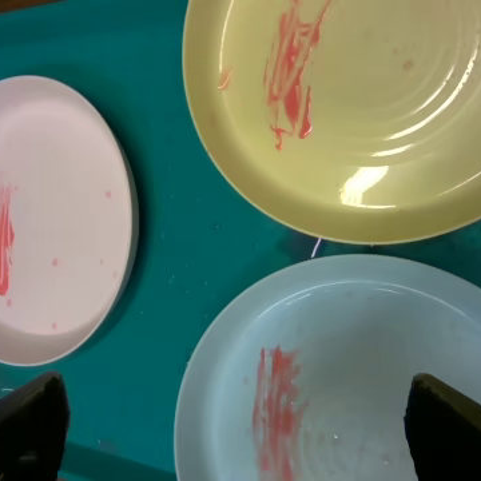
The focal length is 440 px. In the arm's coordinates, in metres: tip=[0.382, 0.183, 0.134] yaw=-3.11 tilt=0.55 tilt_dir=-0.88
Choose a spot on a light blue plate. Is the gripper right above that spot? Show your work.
Light blue plate: pixel (386, 388)
Going straight down, the gripper lands at: (327, 309)
Gap right in the image ≈ 0.029 m
Gap up in the image ≈ -0.036 m
Image right, in the arm's axes = (cos(yaw), sin(yaw)) = (cos(-3.11), sin(-3.11)) = (-1.000, -0.032)
Image up, in the arm's axes = (-sin(yaw), cos(yaw)) = (0.032, -1.000)
Move = gap right × image right + gap up × image up = 0.029 × (-1.000, -0.032) + (-0.036) × (0.032, -1.000) = (-0.030, 0.035) m
New position = tip + move = (0.382, 0.183) + (-0.030, 0.035) = (0.352, 0.218) m
Length of the move = √((-0.030)² + 0.035²) = 0.046 m
Lined up (within 0.02 m)? 0.046 ≥ 0.02, so no
